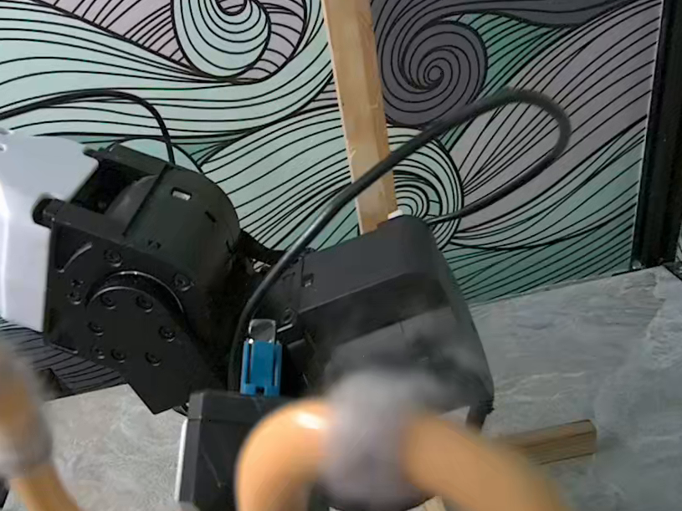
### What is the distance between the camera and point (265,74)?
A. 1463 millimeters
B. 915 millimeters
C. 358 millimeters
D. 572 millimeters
D

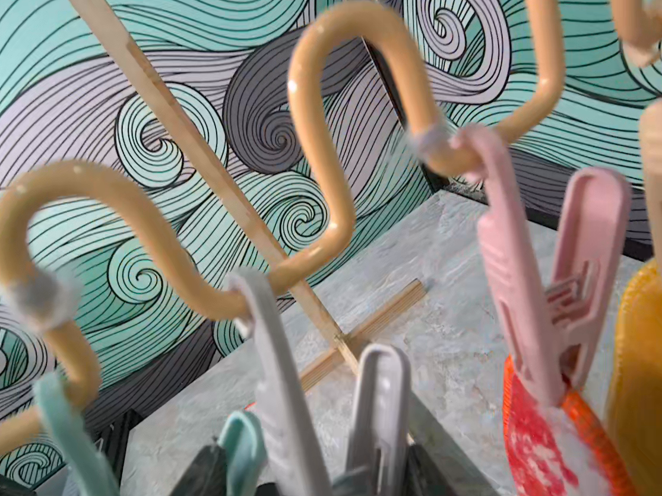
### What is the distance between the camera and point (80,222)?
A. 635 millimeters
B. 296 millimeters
A

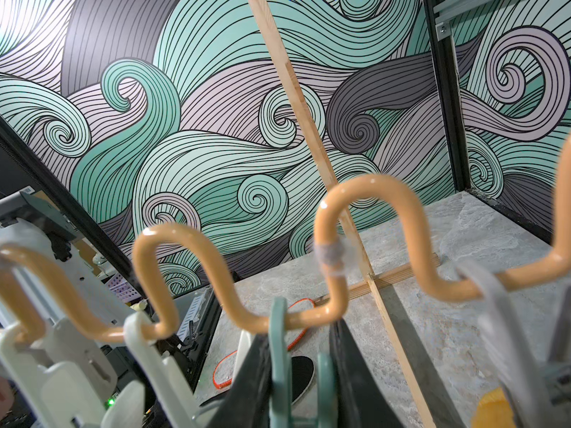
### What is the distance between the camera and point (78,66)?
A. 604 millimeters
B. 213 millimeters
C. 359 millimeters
A

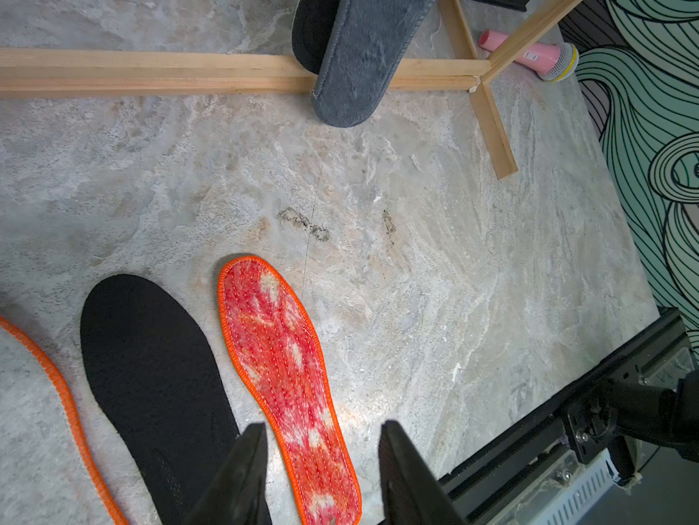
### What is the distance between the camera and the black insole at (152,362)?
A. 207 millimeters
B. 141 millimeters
A

